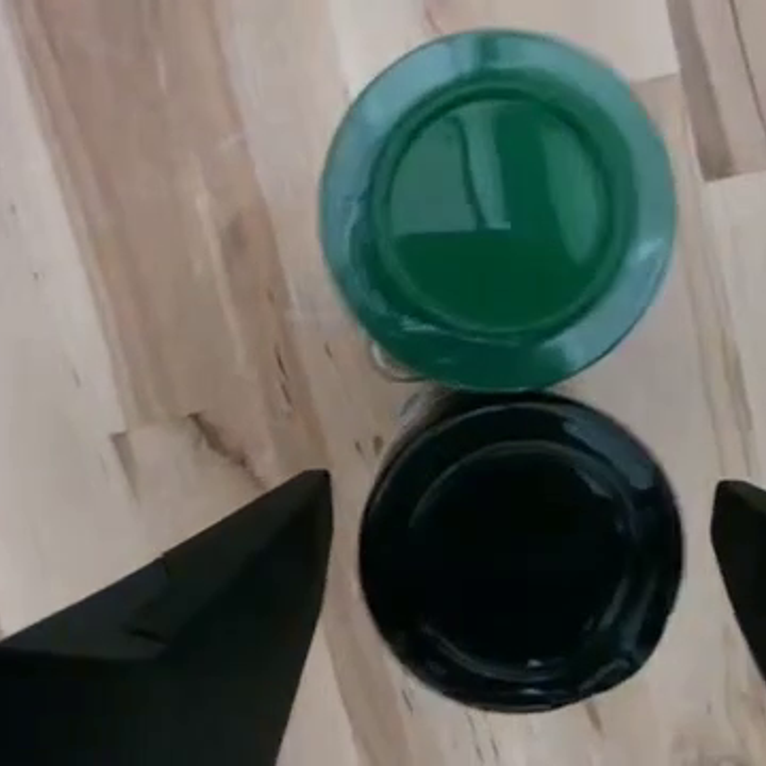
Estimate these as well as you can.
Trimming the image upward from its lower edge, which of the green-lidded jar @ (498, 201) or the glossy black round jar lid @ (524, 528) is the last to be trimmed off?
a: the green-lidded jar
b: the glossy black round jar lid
a

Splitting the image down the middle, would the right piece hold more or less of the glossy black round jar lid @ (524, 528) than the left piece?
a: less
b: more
b

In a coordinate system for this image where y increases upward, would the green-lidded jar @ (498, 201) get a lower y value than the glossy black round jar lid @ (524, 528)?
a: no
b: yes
a

